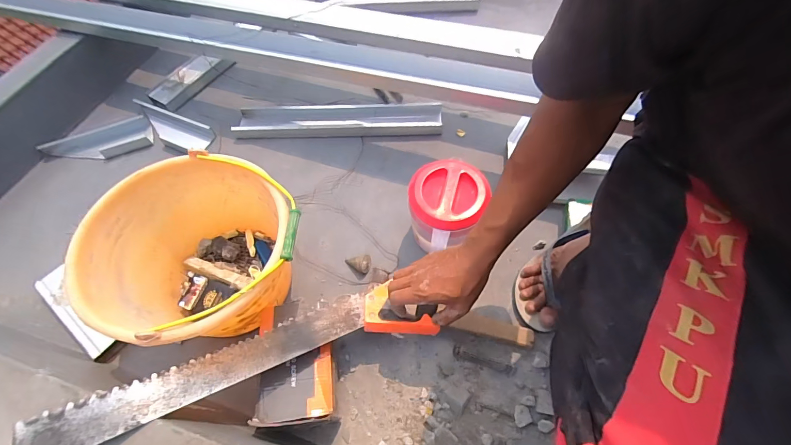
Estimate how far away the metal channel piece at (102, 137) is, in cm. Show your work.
Endpoints: (42, 152), (149, 120)
Physical span ≈ 27.4 cm
Span in pixels = √((149 - 42)² + (152 - 120)²) = 112 px
Focal length ≈ 360 px
Distance from the camera = focal length · physical span / span in pixels = 360 · 27.4 / 112 = 88.1 cm
